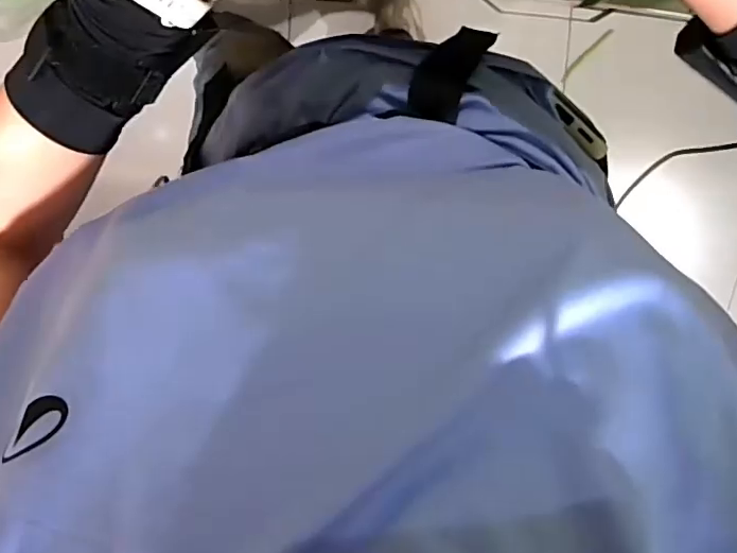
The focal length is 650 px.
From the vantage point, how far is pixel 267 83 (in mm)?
407

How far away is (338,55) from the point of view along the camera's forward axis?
41.2 cm

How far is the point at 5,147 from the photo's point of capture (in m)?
0.271

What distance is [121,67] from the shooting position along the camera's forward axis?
0.860ft

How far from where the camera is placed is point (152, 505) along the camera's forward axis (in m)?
0.171

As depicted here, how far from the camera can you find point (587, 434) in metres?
0.190

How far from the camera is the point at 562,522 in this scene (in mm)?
170

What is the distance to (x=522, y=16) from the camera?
1.222m
